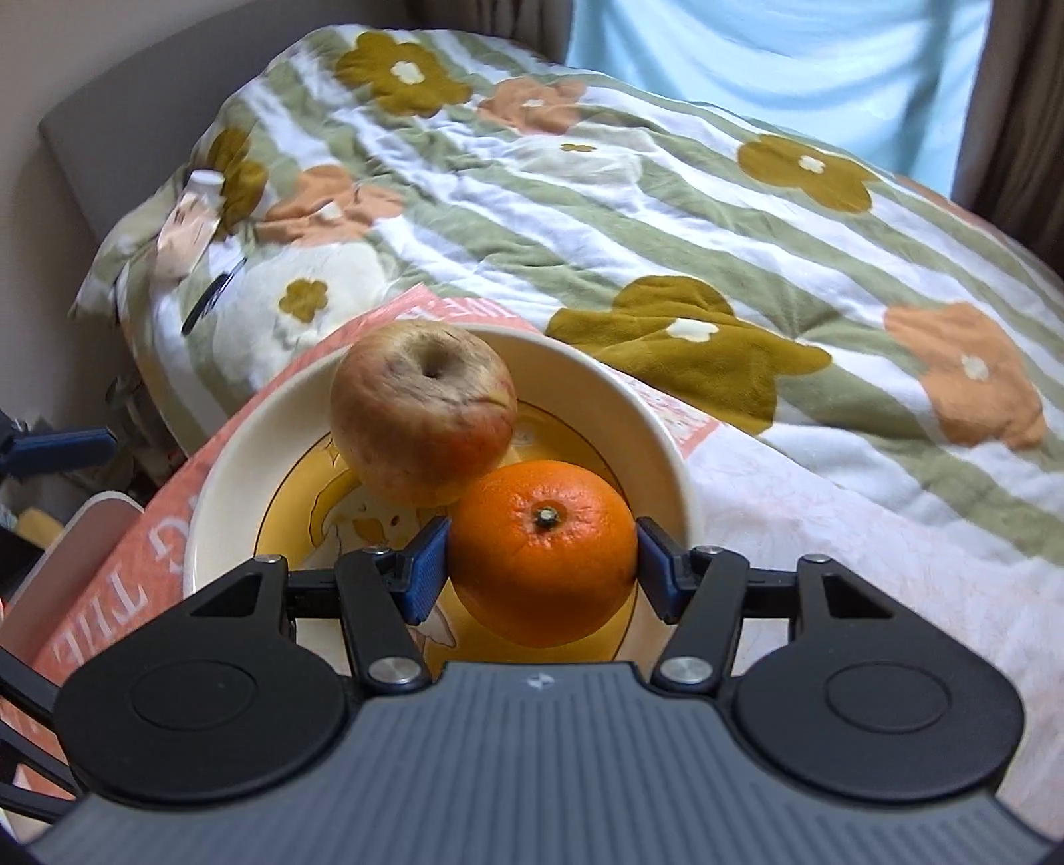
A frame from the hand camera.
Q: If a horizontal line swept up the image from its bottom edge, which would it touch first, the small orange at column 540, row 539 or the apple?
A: The small orange.
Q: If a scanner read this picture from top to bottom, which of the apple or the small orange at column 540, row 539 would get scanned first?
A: The apple.
